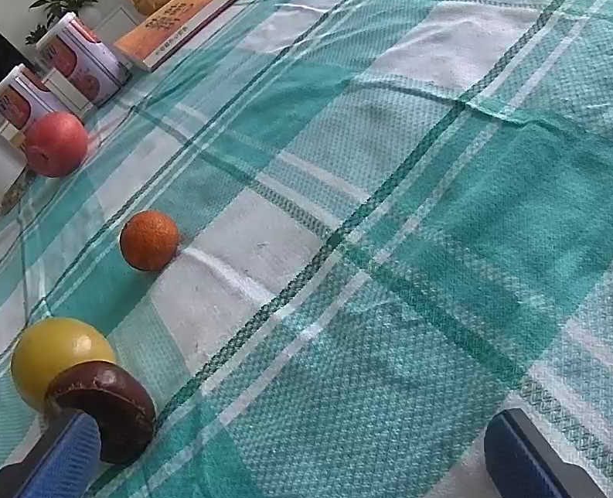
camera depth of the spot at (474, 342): 13 cm
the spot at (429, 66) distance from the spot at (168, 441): 21 cm
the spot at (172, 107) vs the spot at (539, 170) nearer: The spot at (539, 170)
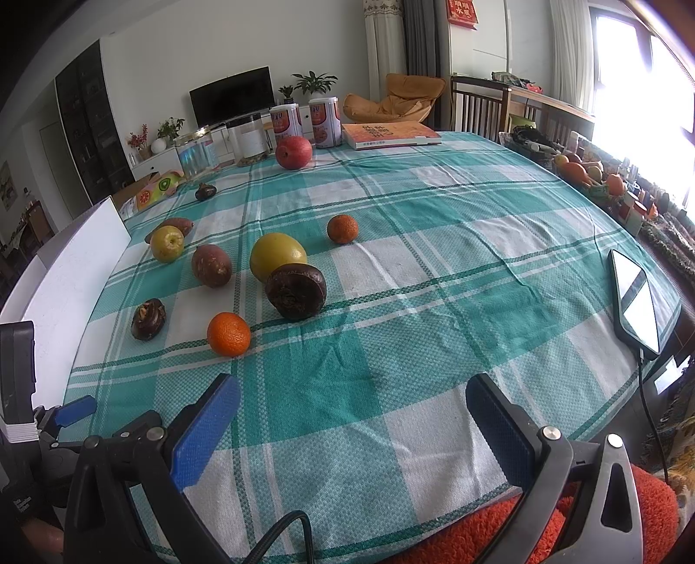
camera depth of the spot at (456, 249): 25 cm
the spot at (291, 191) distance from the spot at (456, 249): 26 cm
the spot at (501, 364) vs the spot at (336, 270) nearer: The spot at (501, 364)
